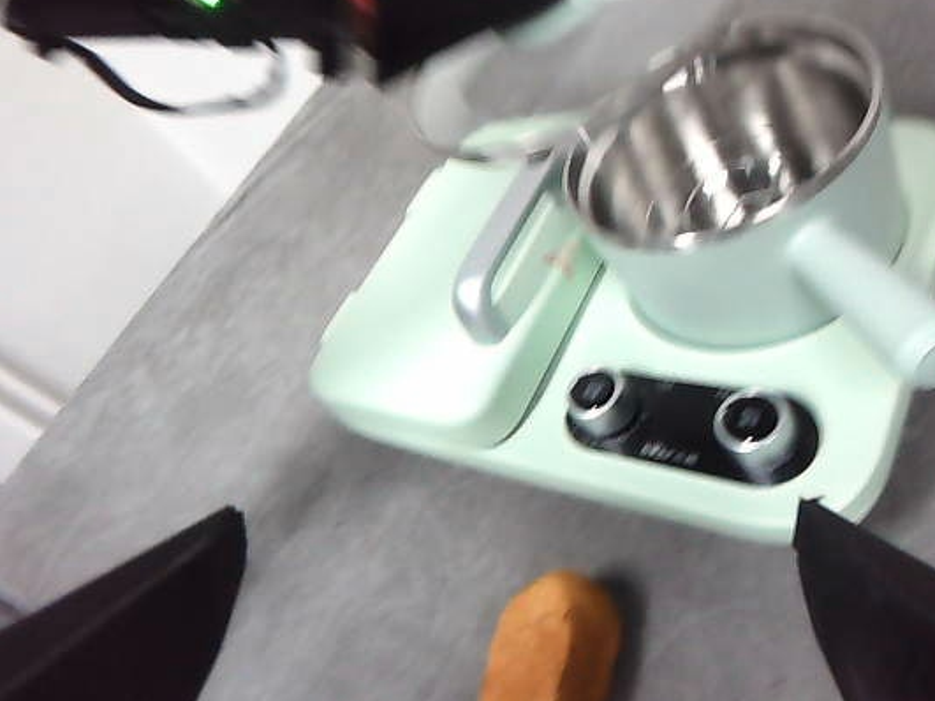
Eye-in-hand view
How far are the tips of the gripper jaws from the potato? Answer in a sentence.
Right now, the potato is 27.1cm from the gripper tips.
